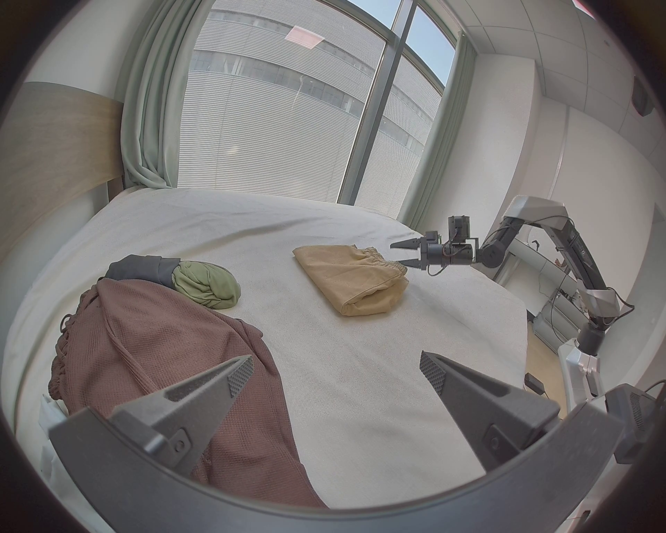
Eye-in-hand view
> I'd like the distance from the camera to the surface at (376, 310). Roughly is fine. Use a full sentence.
The camera sees the surface at (376, 310) at a depth of 37 centimeters.
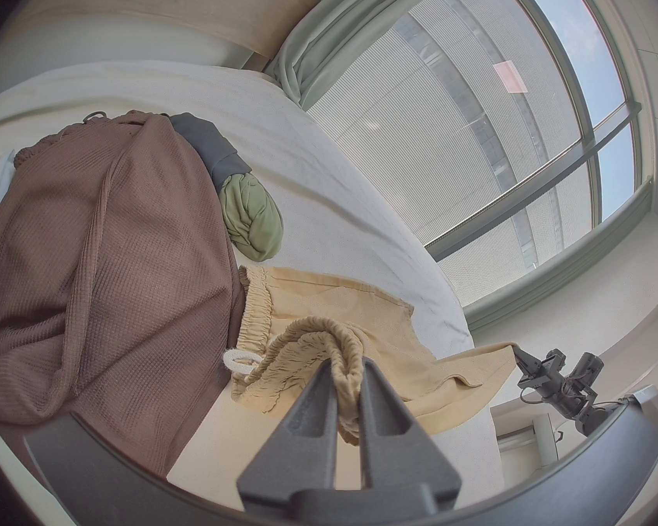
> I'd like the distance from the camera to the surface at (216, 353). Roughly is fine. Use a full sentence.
The camera sees the surface at (216, 353) at a depth of 16 centimeters.
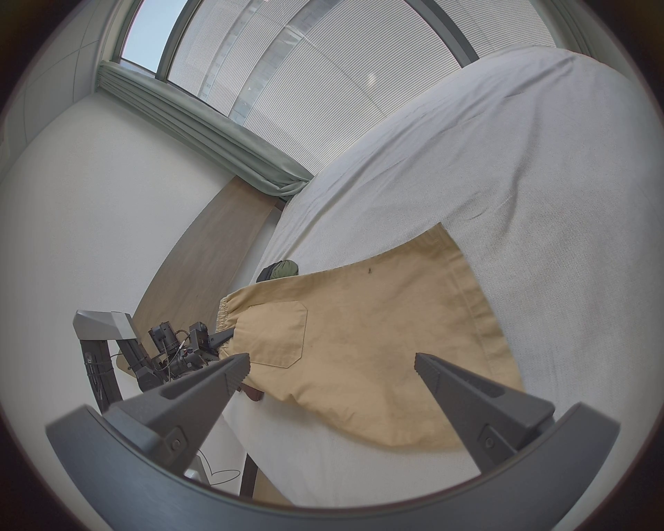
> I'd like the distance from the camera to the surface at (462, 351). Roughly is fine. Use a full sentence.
The camera sees the surface at (462, 351) at a depth of 15 centimeters.
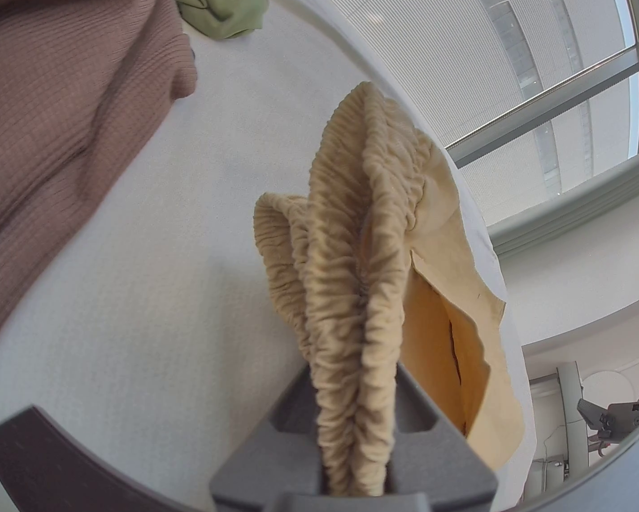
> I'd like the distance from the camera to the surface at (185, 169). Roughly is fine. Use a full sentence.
The camera sees the surface at (185, 169) at a depth of 9 centimeters.
